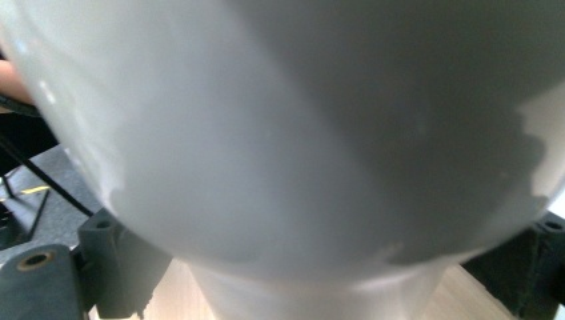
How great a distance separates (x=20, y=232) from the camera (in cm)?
118.9

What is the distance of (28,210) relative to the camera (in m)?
1.290

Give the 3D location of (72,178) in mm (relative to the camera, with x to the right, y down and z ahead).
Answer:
(-1061, 93, 1457)

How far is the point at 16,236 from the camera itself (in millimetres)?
1174

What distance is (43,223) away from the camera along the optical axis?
4.044 feet

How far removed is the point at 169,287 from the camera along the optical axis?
7.61 inches

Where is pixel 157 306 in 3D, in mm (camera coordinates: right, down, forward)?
(-80, 94, 185)

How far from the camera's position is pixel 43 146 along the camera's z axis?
1313 millimetres

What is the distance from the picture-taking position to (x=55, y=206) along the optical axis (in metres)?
1.308

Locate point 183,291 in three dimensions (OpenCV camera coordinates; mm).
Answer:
(-65, 87, 191)

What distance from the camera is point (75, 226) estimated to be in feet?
3.954

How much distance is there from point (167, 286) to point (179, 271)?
12mm

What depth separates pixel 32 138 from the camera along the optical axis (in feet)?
4.147
